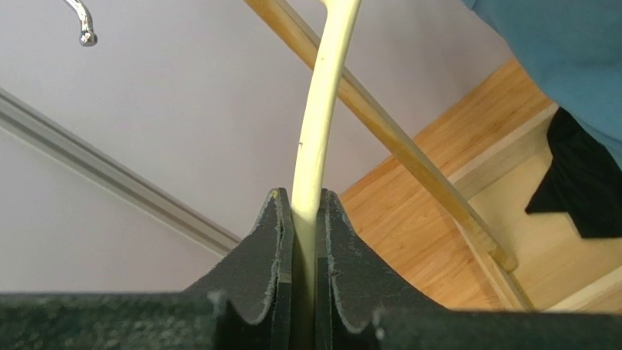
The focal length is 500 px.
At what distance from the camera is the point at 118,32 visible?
24.18 inches

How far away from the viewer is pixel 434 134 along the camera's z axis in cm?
81.8

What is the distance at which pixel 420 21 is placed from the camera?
2.338ft

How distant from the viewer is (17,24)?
0.577m

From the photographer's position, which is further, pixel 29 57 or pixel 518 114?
pixel 518 114

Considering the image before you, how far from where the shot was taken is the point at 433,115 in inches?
32.60

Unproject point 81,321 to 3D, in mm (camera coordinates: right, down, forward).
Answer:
(-15, 10, 33)

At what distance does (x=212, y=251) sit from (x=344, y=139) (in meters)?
0.289

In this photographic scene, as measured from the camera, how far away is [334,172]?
2.791 ft

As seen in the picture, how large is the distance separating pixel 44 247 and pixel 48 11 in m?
0.277

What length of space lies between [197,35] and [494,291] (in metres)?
0.494

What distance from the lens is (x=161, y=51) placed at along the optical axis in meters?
0.644

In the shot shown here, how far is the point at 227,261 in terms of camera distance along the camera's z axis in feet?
0.303

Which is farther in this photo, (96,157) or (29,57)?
(96,157)

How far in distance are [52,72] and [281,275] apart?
2.117 feet

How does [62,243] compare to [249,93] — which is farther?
[249,93]

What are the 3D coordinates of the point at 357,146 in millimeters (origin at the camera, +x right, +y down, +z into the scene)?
(77, -48, 829)
